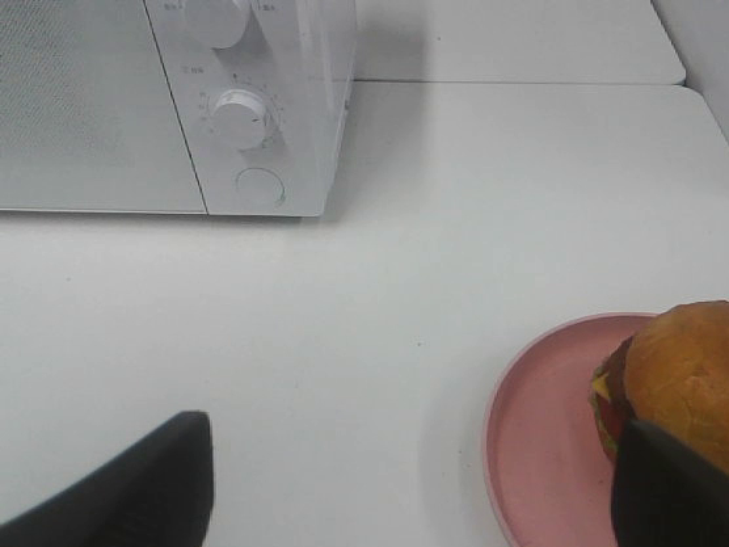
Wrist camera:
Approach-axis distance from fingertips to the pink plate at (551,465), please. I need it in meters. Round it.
Still 0.20 meters.
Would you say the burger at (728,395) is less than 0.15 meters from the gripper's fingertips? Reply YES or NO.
NO
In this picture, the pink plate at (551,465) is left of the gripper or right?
Looks like right.
